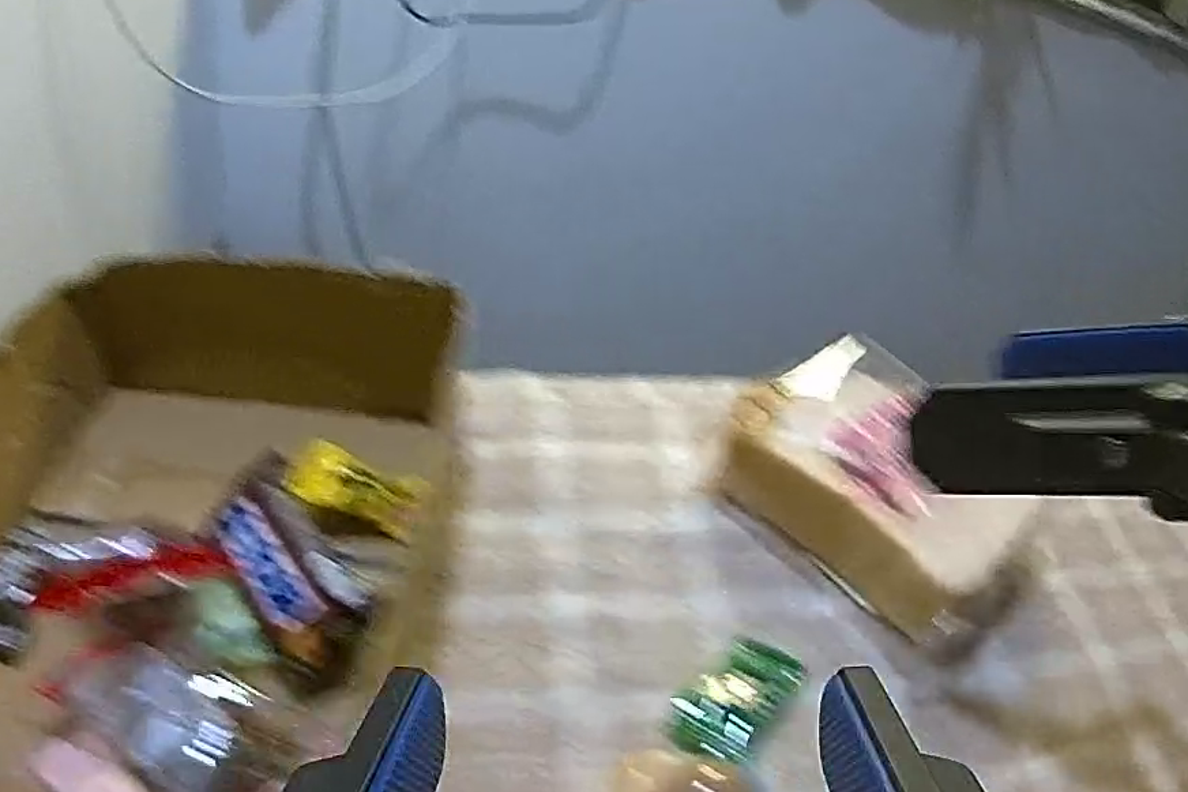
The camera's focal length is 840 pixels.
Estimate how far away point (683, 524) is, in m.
0.300
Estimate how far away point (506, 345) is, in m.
0.807
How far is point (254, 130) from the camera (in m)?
0.633
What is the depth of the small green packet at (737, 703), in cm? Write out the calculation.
Real size ~ 2.6 cm
Edge pixels: (701, 676), (770, 727)
Size in pixels = sqrt((770 - 701)**2 + (727 - 676)**2) = 86 px
Distance = focal length * real size / size in pixels = 840 * 2.6 / 86 = 25.4 cm
